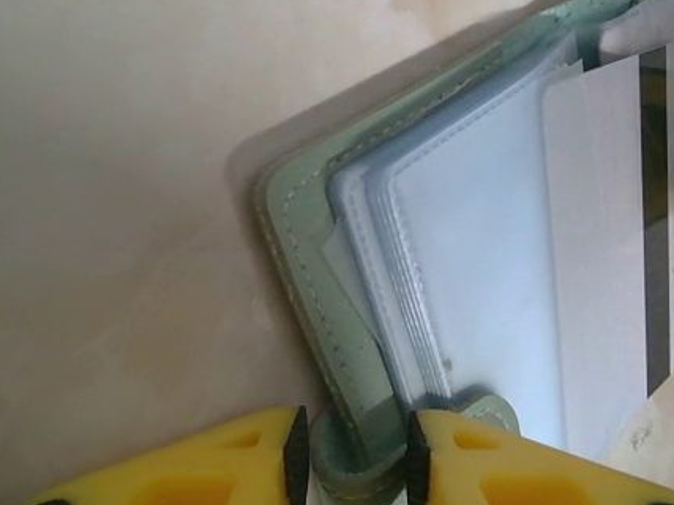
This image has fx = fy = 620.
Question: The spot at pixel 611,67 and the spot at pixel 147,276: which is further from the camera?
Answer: the spot at pixel 611,67

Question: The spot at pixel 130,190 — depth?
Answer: 3.0 inches

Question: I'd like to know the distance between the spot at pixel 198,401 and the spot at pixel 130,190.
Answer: 1.2 inches

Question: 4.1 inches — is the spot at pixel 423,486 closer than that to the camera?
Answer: yes

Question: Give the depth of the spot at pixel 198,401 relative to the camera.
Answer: 3.4 inches

